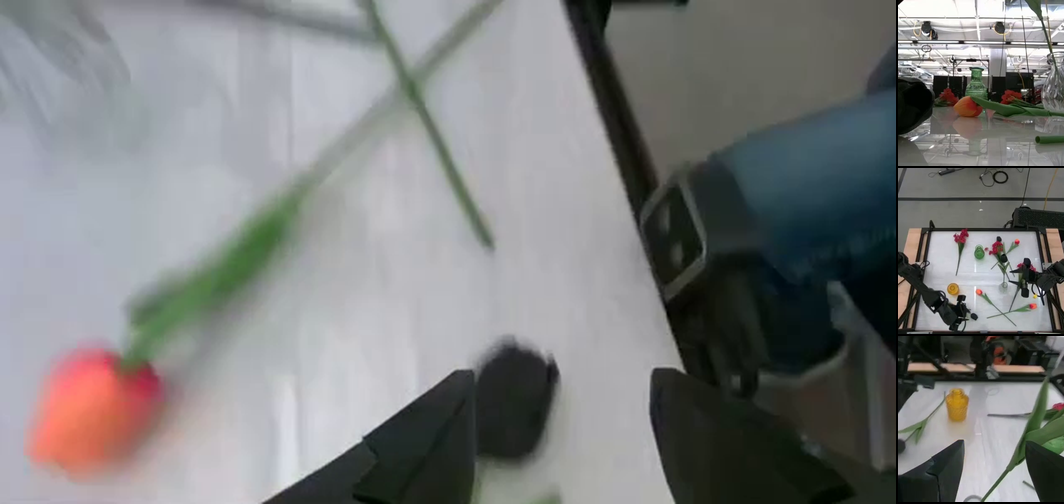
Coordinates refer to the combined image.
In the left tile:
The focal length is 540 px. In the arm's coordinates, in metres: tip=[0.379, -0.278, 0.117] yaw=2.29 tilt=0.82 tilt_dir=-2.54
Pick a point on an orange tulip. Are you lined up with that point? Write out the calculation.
Orange tulip: pixel (87, 411)
Going straight down, the gripper lands at: (500, 488)
Gap right in the picture ≈ -0.149 m
Gap up in the picture ≈ 0.021 m
Picture right, in the arm's axes = (cos(yaw), sin(yaw)) = (cos(2.29), sin(2.29)) = (-0.659, 0.752)
Picture up, in the arm's axes = (-sin(yaw), cos(yaw)) = (-0.752, -0.659)
Move = gap right × picture right + gap up × picture up = -0.149 × (-0.659, 0.752) + 0.021 × (-0.752, -0.659) = (0.082, -0.126) m
New position = tip + move = (0.379, -0.278) + (0.082, -0.126) = (0.461, -0.404) m
Distance to move = √(0.082² + (-0.126)²) = 0.150 m
Lined up (within 0.02 m)? 0.150 ≥ 0.02, so no
